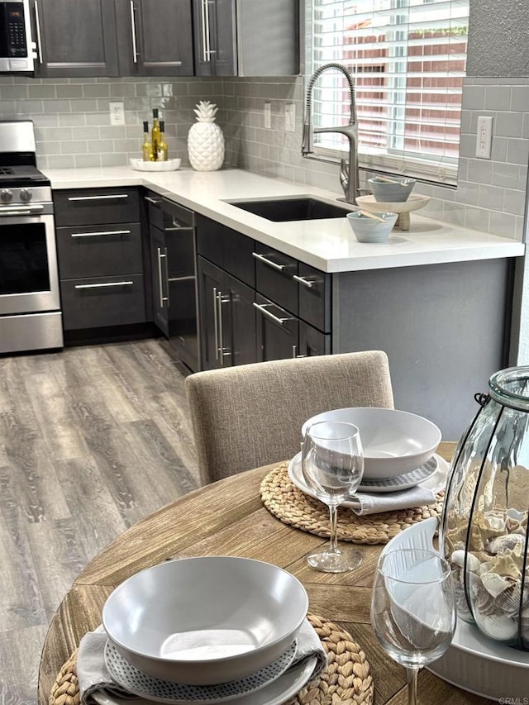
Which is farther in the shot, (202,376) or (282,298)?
(282,298)

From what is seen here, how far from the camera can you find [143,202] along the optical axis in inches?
181

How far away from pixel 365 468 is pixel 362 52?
274 centimetres

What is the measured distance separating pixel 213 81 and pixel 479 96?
113 inches

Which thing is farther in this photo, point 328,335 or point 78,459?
point 78,459

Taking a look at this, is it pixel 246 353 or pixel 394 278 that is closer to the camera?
pixel 394 278

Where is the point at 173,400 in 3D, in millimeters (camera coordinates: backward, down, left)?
(-3916, 225, 428)

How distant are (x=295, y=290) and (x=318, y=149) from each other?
1.50 meters

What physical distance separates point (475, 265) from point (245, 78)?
2.67 metres

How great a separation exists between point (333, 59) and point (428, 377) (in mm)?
1892

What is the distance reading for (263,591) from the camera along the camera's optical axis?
1.01m

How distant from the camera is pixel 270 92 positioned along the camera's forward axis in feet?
14.5

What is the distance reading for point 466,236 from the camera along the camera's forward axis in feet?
8.85

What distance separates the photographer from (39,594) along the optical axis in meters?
2.39

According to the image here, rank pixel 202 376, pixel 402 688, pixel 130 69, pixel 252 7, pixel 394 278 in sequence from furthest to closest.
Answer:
pixel 130 69, pixel 252 7, pixel 394 278, pixel 202 376, pixel 402 688

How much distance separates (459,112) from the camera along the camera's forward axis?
296 centimetres

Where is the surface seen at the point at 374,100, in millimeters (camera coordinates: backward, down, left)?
(-3551, -1071, -469)

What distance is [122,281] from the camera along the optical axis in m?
4.70

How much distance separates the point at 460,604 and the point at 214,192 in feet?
10.4

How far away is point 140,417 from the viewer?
3.72 metres

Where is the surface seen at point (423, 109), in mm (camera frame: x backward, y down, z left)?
(-3193, -928, -608)

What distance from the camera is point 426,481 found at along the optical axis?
4.47 feet

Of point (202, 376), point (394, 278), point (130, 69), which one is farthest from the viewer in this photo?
point (130, 69)
